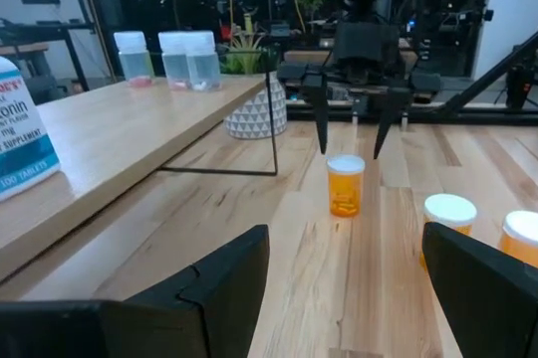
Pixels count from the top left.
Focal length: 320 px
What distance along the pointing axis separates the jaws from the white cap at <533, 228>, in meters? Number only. 0.134
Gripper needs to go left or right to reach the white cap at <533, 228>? right
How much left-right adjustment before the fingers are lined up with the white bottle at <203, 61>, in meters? left 0.136
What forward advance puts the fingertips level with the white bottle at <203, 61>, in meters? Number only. 0.287
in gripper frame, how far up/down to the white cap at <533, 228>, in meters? down 0.067
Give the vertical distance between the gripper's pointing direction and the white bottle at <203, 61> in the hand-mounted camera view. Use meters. up 0.061
